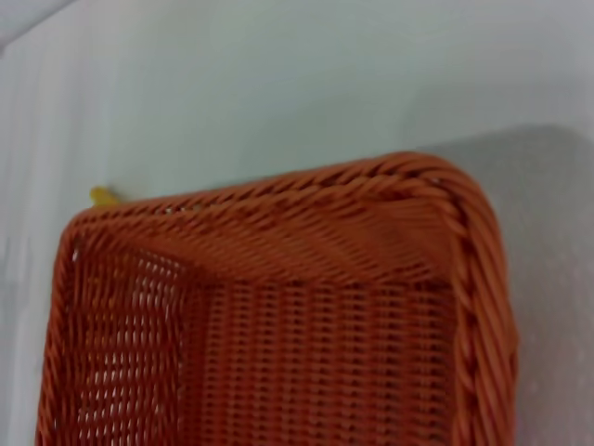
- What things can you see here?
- A reddish-orange woven basket and a small bit of something yellow behind it, on a pale surface.
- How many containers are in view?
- Just one
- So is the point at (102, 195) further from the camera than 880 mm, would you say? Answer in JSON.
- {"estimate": false}
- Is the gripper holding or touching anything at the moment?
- The gripper isn't visible in the photo, and nothing can be seen being held.
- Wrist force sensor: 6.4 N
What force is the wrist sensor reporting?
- The wrist sensor is reporting 6.4 N.
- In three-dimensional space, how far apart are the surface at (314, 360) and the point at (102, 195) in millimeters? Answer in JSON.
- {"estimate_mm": 246}
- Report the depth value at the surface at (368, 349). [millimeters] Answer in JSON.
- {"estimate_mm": 298}
